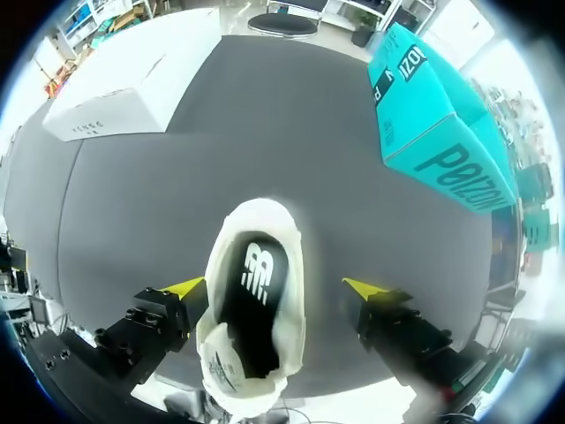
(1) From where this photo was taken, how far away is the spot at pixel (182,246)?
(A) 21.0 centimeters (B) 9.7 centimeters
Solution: A
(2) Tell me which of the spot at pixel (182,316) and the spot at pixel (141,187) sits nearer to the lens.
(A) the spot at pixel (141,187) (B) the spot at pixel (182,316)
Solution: B
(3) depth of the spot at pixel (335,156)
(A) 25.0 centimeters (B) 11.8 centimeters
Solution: A
